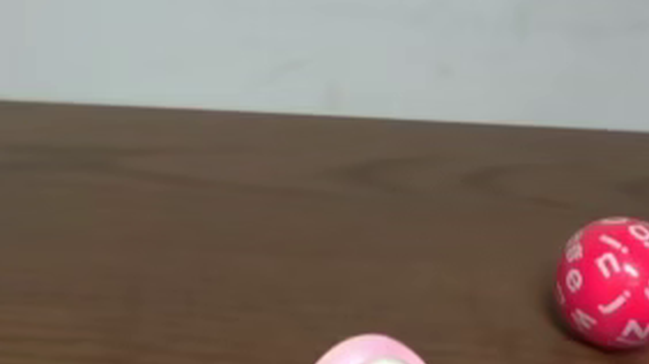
**Question:** How far back from the lens is the spot at pixel (65, 58)?
**Answer:** The spot at pixel (65, 58) sits about 617 millimetres away.

**Question:** Work out how far the spot at pixel (495, 282) is from the spot at pixel (65, 58).
**Answer:** ~392 millimetres

**Question:** What's the 3D distance the spot at pixel (194, 137) to the spot at pixel (31, 309)?
**Answer:** About 220 millimetres apart.

**Question:** The spot at pixel (194, 137) vs the spot at pixel (617, 342), which is nearer the lens?
**Answer:** It's the spot at pixel (617, 342).

**Question:** Estimate the real-world distance between the spot at pixel (194, 47) and the spot at pixel (617, 342).
**Answer:** 395 millimetres

**Question:** The spot at pixel (194, 47) — depth?
**Answer:** 601 millimetres, roughly.

**Question:** I need to know which of the spot at pixel (539, 40) and the spot at pixel (495, 282) is farther from the camera.
**Answer:** That would be the spot at pixel (539, 40).

